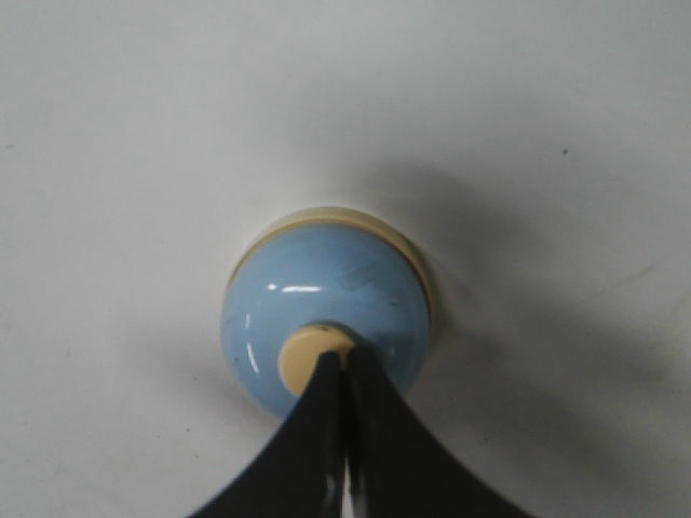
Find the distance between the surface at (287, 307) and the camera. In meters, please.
roughly 0.132 meters
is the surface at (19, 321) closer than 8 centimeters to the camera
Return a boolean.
false
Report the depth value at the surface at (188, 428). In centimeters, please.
roughly 18.0 centimeters
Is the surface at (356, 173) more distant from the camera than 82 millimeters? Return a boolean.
true
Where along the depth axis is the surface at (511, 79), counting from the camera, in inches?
roughly 6.0 inches
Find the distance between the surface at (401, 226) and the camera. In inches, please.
roughly 6.4 inches
